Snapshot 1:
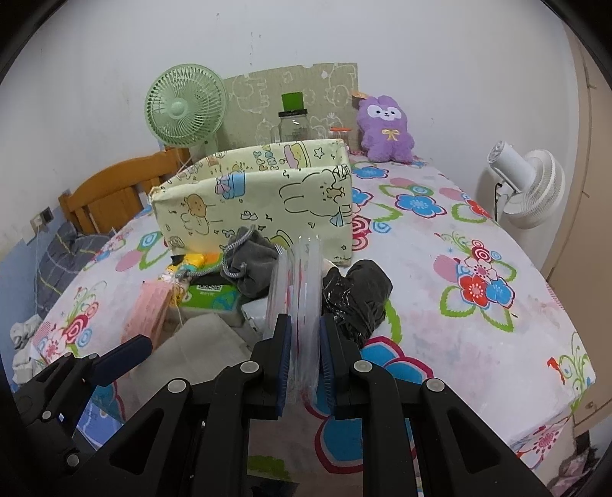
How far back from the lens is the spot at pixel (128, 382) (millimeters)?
approx. 136 millimeters
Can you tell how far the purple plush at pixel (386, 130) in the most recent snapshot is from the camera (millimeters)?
approx. 486 millimeters
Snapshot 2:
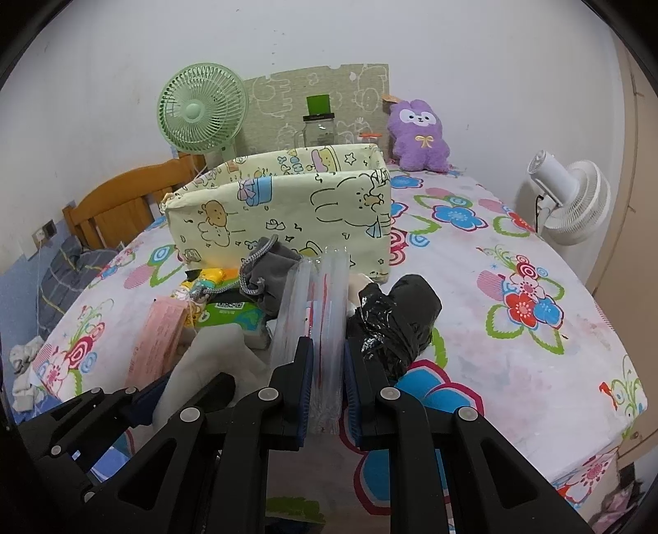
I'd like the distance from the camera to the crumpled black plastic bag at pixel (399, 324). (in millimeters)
approx. 137 millimeters
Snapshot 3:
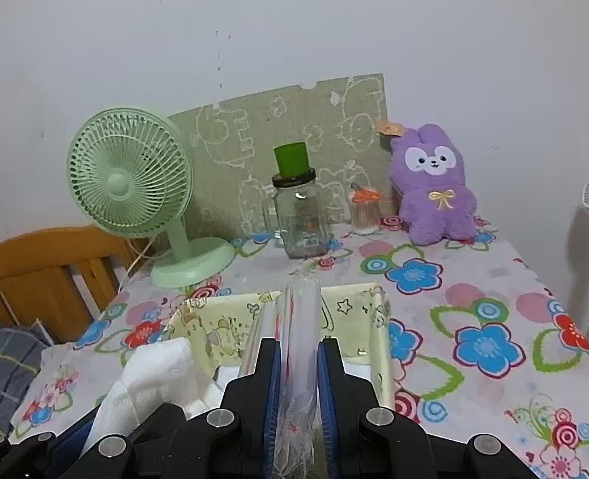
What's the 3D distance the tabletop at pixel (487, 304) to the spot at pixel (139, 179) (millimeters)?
approx. 500 millimeters
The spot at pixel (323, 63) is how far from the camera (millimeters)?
approx. 585 millimeters
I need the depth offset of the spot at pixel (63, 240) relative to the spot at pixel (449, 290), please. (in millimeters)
approx. 329 millimeters
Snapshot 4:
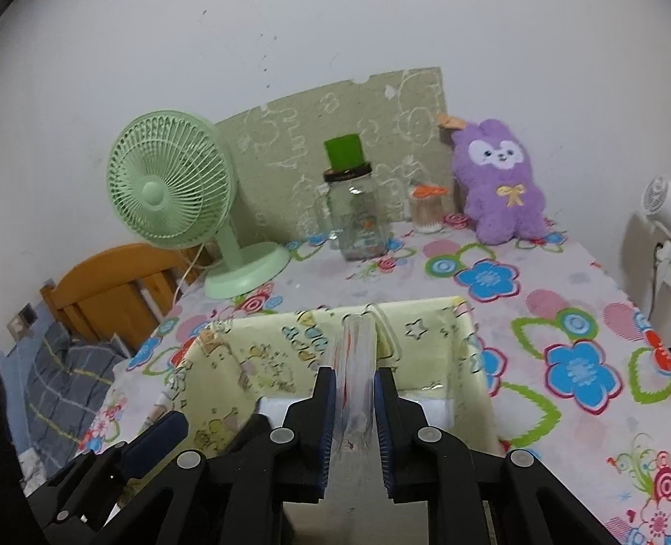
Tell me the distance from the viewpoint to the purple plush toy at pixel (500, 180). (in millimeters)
approx. 382 millimeters
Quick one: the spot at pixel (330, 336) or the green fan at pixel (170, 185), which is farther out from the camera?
the green fan at pixel (170, 185)
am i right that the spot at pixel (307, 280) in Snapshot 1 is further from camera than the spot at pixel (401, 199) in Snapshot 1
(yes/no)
no
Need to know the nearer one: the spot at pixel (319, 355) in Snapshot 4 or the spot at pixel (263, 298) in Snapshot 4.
the spot at pixel (319, 355) in Snapshot 4
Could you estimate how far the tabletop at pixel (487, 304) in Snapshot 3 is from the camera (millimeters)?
approx. 379 millimeters
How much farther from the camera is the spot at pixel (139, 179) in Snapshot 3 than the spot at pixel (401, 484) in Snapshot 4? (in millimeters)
409 millimeters
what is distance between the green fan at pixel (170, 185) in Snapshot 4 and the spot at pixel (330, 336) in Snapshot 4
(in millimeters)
approx. 308 millimeters
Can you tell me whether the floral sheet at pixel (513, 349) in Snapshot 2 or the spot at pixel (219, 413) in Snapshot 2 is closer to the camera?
the spot at pixel (219, 413) in Snapshot 2
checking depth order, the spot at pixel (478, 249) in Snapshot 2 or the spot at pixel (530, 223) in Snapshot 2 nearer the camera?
the spot at pixel (478, 249) in Snapshot 2
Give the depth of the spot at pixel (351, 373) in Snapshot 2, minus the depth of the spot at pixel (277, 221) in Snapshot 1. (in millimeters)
-109 millimeters
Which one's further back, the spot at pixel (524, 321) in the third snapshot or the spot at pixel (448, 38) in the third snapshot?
the spot at pixel (448, 38) in the third snapshot
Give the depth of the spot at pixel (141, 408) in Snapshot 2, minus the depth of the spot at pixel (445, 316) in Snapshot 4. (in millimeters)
-87 millimeters
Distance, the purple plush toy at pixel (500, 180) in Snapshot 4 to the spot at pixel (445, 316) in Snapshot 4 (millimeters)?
approx. 314 millimeters
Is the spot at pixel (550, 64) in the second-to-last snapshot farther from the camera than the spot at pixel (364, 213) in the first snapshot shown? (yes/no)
yes
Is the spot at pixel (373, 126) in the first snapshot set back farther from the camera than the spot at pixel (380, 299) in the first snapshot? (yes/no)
yes
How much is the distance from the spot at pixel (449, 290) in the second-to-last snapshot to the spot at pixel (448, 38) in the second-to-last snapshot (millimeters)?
approx. 470 millimeters
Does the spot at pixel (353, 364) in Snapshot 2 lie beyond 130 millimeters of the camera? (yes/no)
no
